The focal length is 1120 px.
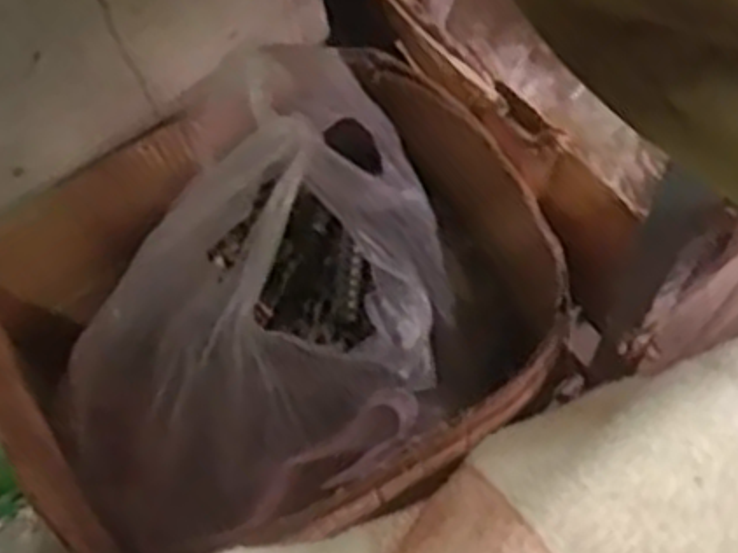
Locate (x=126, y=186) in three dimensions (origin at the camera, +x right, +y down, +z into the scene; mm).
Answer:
(-189, -70, 905)

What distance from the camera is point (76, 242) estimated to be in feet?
3.02

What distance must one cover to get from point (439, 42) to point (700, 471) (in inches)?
26.27

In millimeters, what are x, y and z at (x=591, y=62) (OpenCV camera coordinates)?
(103, -98, 516)

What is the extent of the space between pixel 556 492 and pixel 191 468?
1.750 feet

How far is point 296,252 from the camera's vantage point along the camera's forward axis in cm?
94.6

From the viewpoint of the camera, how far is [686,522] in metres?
0.32

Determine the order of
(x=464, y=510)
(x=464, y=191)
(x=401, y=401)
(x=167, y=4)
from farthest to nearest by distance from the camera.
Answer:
(x=464, y=191), (x=167, y=4), (x=401, y=401), (x=464, y=510)

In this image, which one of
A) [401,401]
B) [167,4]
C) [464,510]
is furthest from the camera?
[167,4]

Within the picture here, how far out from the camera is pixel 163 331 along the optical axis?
2.469ft

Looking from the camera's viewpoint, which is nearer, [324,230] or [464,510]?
[464,510]

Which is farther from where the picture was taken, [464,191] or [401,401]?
[464,191]

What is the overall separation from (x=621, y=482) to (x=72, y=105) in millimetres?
625

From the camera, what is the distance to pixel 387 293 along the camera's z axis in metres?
0.76

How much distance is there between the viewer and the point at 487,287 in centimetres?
97.3

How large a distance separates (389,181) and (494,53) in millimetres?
314

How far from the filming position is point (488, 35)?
1.04m

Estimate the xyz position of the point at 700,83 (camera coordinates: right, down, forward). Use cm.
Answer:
(13.7, -8.0, 46.0)

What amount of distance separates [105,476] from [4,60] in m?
0.32

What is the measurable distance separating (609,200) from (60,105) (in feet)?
1.38

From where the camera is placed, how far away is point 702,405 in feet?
1.07

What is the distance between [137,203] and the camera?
0.92 metres

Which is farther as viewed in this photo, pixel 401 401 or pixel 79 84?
pixel 79 84
